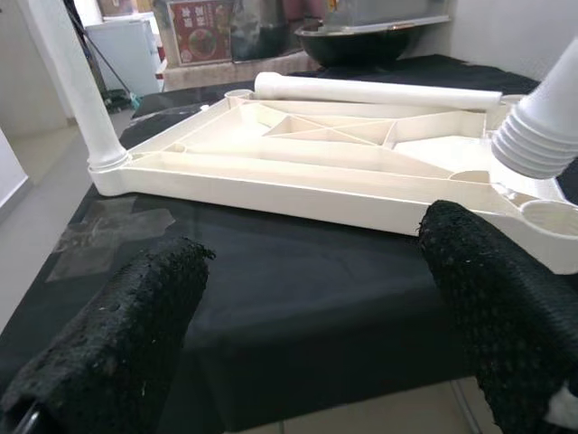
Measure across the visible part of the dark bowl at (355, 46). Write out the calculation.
True span: about 26.2 cm
Edges: (302, 44), (406, 48)
Span in the image = sqrt((406 - 302)^2 + (48 - 44)^2) = 104 px
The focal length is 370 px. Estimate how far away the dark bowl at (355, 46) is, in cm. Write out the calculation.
Distance = focal length * true span / span in the image = 370 * 26.2 / 104 = 93.2 cm
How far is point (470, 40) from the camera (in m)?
0.832
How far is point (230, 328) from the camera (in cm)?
25.9
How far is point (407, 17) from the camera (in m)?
0.874
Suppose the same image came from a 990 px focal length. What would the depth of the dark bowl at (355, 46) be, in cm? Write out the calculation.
Distance = focal length * true span / span in the image = 990 * 26.2 / 104 = 249.4 cm
